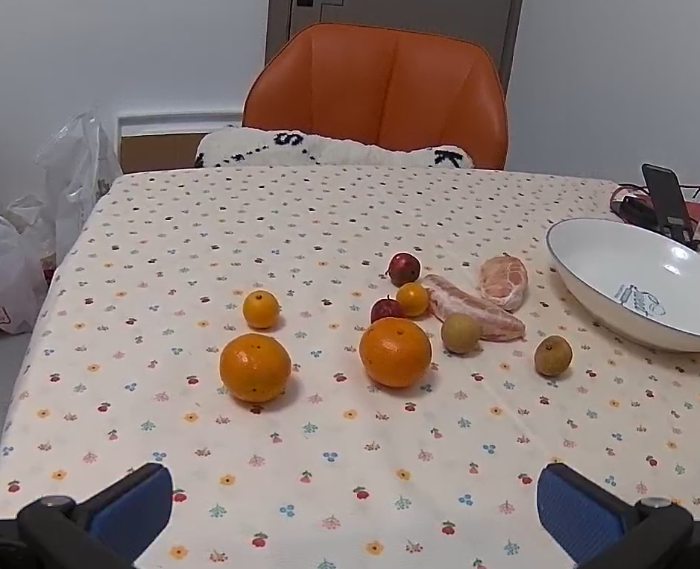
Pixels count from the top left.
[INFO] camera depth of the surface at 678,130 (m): 1.203
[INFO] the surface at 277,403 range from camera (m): 0.316
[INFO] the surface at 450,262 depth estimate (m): 0.491
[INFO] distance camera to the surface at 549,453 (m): 0.297
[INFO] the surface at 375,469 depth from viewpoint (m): 0.278
